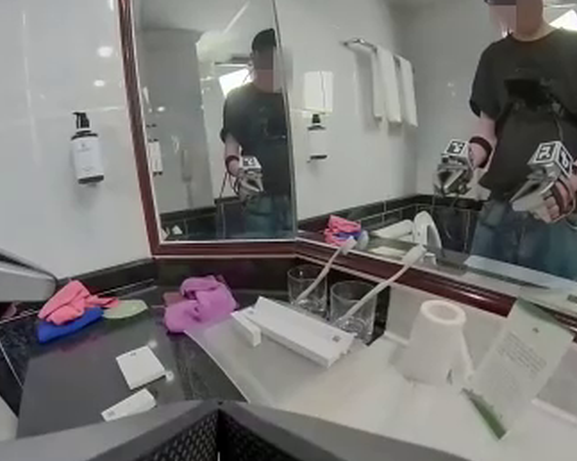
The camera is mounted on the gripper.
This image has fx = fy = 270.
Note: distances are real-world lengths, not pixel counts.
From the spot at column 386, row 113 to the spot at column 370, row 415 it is 1342 mm.
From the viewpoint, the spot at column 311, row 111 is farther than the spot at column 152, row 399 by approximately 722 mm.
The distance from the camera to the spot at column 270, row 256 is 626 mm.
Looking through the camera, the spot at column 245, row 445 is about 80 mm away.
